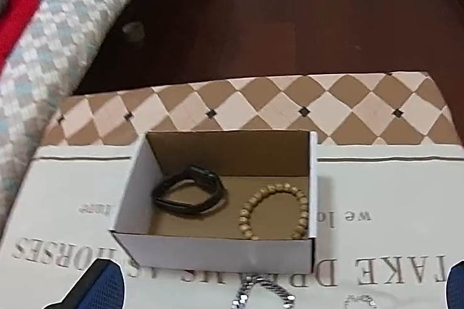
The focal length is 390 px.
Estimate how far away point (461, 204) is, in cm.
39.7
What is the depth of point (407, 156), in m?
0.443
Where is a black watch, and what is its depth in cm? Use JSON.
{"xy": [204, 179], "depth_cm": 40.8}
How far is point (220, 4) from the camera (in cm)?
159.9
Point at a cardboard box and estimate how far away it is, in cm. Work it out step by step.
Pixel: (250, 159)
Endpoints: (214, 131), (214, 271)
Size in pixels = 271 - 131 = 140 px
True size ≈ 13.9 cm
Depth = focal length · true size / size in pixels = 390 · 13.9 / 140 = 38.7 cm
